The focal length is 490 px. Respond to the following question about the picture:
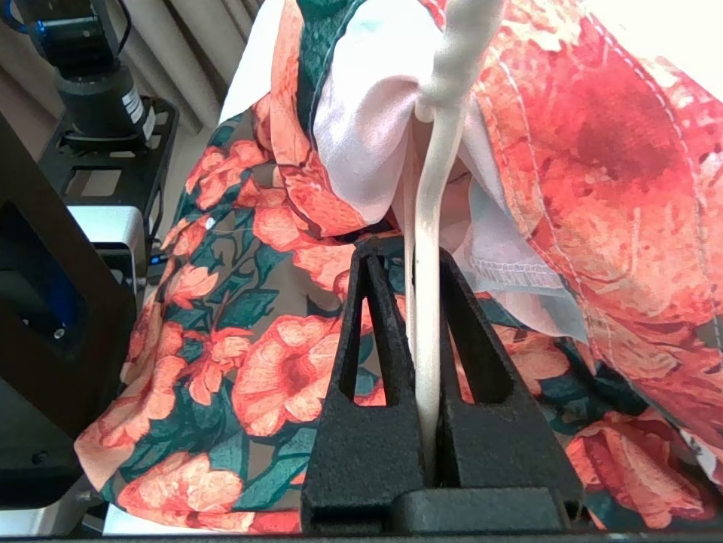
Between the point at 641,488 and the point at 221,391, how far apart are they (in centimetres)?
27.1

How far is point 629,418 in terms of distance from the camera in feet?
0.856

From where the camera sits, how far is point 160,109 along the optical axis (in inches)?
27.48

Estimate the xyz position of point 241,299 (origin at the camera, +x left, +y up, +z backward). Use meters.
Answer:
(0.099, -0.023, -0.402)

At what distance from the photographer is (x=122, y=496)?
1.073 feet

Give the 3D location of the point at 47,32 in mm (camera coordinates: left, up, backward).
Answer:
(346, 263, -534)

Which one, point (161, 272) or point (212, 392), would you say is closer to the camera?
point (212, 392)

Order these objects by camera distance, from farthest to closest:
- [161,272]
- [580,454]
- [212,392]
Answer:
[161,272] > [212,392] > [580,454]

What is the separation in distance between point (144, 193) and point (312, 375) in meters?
0.376

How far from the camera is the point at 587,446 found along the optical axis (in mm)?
254

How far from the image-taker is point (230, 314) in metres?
0.397

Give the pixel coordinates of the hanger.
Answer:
[437, 188]

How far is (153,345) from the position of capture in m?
0.441

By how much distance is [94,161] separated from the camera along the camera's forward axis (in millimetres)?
615

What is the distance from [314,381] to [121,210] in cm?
35.3

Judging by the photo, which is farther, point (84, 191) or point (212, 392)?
point (84, 191)

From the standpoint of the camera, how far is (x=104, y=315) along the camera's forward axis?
1.485 feet

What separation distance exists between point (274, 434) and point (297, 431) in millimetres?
16
